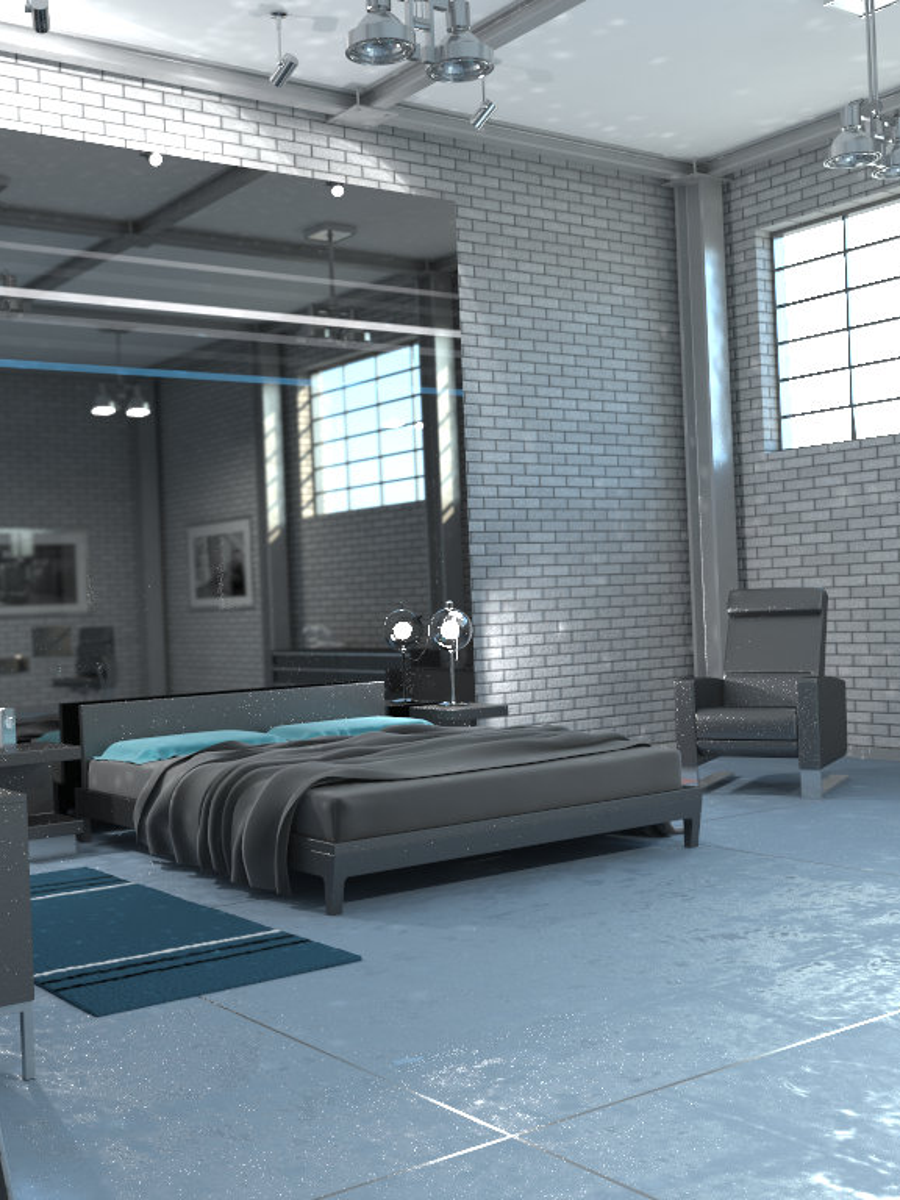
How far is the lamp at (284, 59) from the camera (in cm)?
680.6
